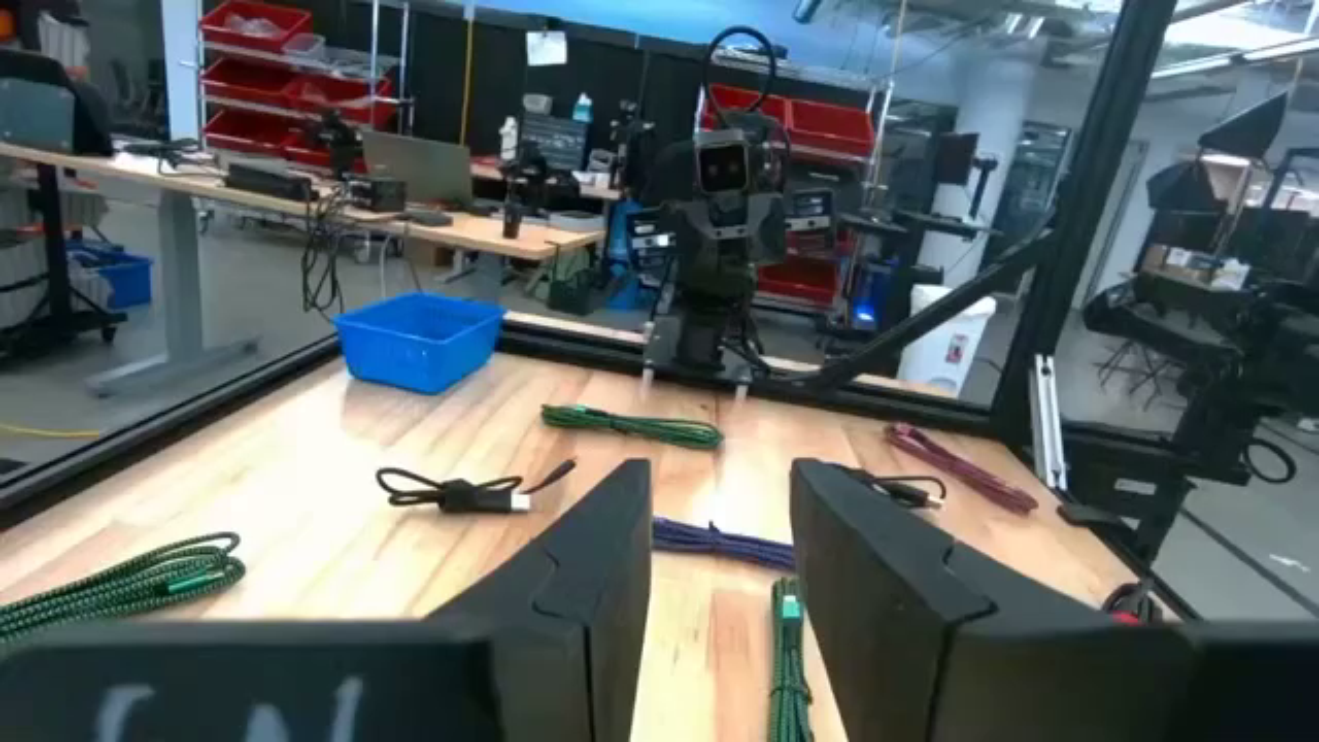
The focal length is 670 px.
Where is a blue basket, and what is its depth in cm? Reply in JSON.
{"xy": [404, 353], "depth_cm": 60.0}
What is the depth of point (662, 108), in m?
4.559
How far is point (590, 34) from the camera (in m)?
4.477
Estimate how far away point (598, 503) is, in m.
0.087
